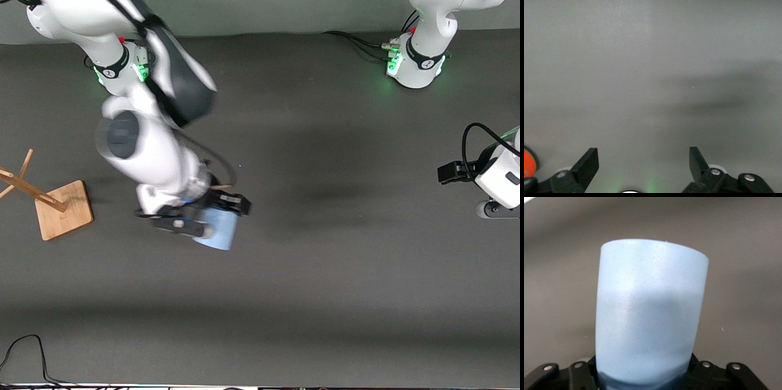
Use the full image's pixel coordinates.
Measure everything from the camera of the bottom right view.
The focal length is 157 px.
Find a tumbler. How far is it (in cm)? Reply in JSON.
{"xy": [651, 313], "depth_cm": 8.2}
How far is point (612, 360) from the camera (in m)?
0.090
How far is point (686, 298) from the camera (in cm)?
8.7
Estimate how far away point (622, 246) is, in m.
0.080
